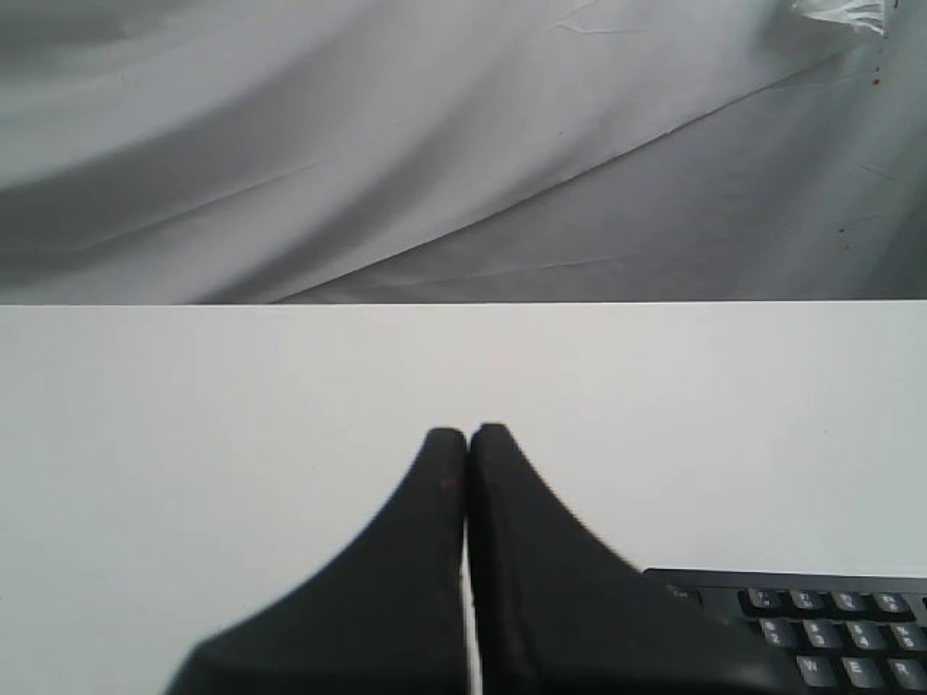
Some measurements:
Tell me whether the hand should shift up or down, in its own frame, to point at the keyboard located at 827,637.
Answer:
It's down.
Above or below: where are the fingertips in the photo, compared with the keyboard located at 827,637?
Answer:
The fingertips appear above the keyboard located at 827,637 in the photo.
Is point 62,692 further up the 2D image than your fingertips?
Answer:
No.
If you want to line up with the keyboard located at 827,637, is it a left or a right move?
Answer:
I'm going with right.
